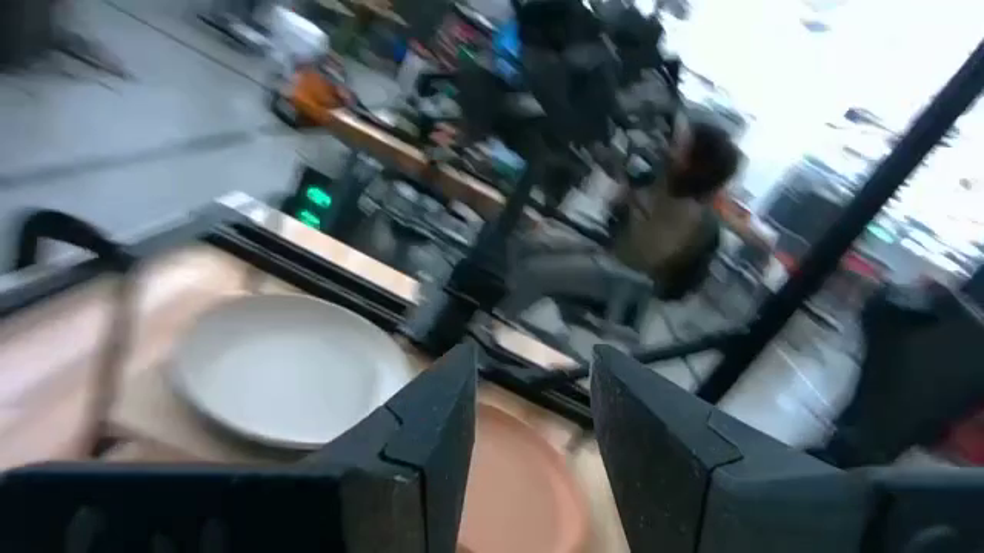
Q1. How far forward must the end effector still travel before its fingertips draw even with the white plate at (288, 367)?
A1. 28.9 cm

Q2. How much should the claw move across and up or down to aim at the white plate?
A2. Left: 19.5 cm, down: 16.7 cm

